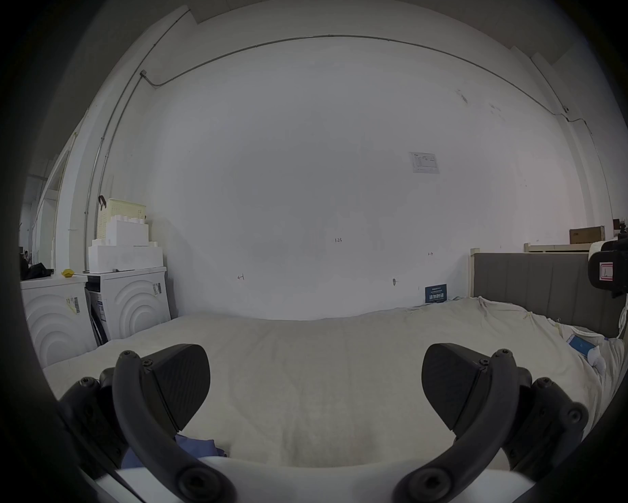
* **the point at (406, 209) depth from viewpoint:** 1.14 m.
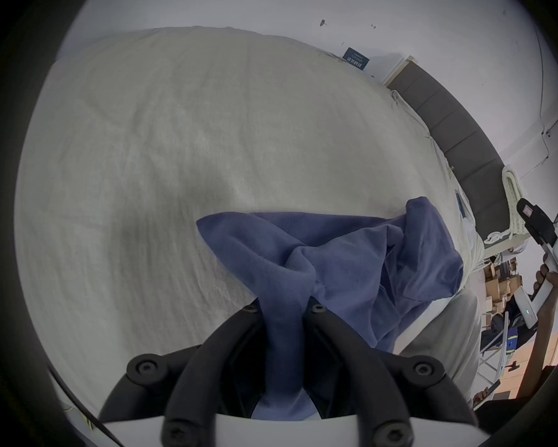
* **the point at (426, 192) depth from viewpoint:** 0.36 m.
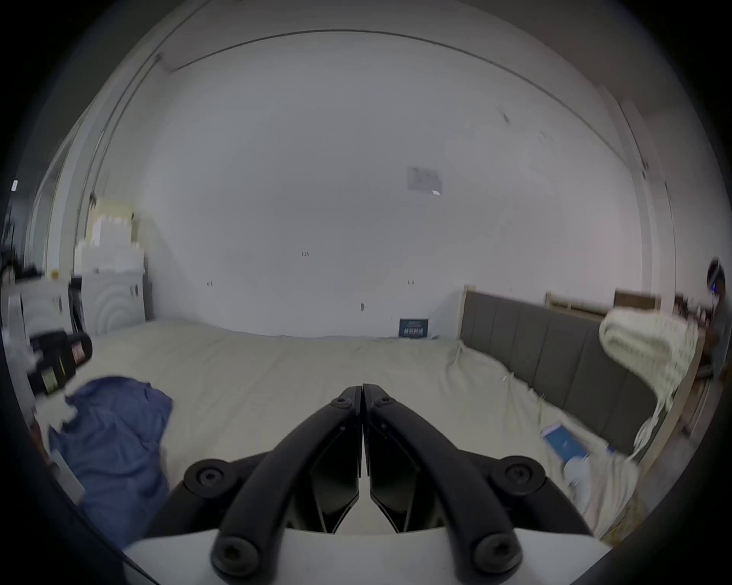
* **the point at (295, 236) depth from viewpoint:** 1.14 m.
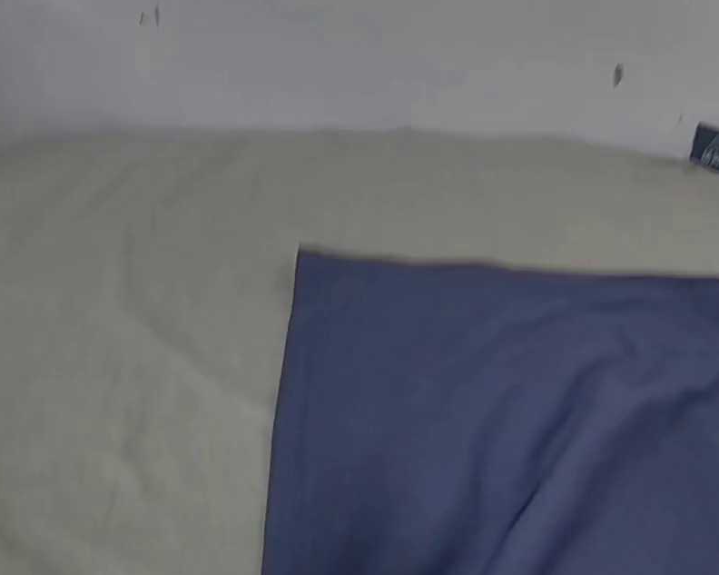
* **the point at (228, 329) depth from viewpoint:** 0.39 m.
